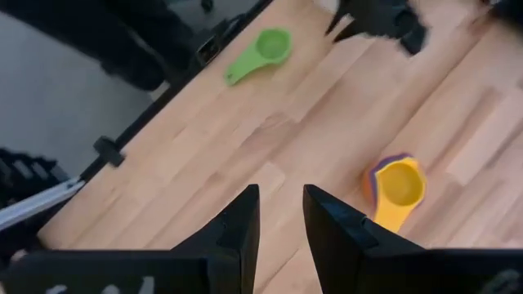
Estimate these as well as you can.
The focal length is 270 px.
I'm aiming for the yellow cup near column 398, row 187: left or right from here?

Right.

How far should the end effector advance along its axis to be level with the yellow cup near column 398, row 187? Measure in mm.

Around 249 millimeters.

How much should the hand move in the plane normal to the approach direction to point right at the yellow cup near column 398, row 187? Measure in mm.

192 millimeters right and 134 millimeters down.

